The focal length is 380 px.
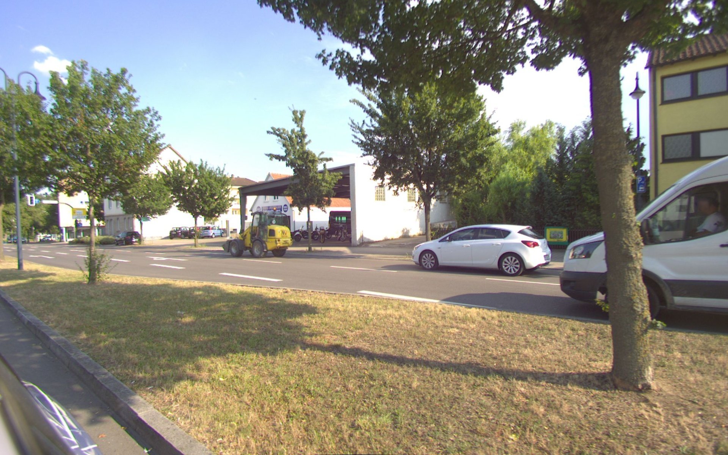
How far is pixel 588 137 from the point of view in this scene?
21.4 meters

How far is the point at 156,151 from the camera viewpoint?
962 cm

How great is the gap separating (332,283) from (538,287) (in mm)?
4972

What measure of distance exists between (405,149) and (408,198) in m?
11.7

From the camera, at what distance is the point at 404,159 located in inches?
734

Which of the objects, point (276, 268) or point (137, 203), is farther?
point (137, 203)

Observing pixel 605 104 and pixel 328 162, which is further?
pixel 328 162

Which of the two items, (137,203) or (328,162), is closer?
(328,162)

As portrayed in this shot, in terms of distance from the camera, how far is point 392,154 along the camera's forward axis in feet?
55.2

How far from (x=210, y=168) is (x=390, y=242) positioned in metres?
17.3

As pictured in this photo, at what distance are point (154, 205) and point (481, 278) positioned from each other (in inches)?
1391

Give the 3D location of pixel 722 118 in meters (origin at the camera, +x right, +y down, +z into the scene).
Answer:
(12.90, -3.71, 13.40)

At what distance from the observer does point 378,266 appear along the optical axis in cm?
1421

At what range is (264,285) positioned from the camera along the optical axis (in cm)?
978

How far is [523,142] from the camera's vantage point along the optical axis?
1065 inches

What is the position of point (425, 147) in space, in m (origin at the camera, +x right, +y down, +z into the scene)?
(2.85, -3.24, 15.98)

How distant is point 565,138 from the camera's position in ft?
69.7

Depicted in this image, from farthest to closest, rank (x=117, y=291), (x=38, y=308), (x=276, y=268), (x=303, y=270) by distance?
(x=276, y=268)
(x=303, y=270)
(x=117, y=291)
(x=38, y=308)

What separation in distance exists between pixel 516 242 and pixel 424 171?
8.21 m

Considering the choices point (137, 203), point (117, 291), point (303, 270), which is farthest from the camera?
point (137, 203)

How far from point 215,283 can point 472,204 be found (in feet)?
55.9

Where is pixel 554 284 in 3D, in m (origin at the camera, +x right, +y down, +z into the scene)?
(4.72, 1.36, 9.11)

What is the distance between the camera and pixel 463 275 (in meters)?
11.2
